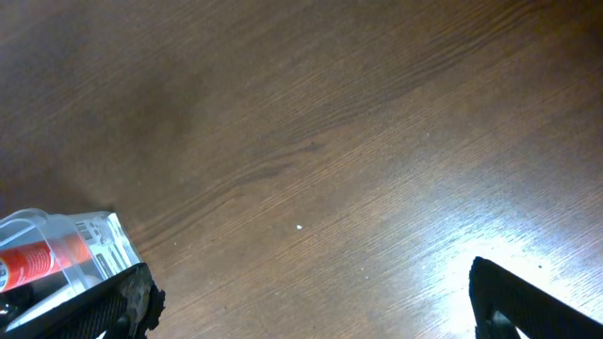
> What's the depth of the point at x=220, y=221 in this frame in cm? Number only.
32.1
> Determine whether the point at x=396, y=323 or the point at x=508, y=317 is closer to the camera.
point at x=508, y=317
> Along the viewing direction, how far away is the point at x=63, y=286 in cm? Number only.
32.1
> Give me the range from the camera to the point at x=340, y=52. Report lengths in cm. Number only.
31.8
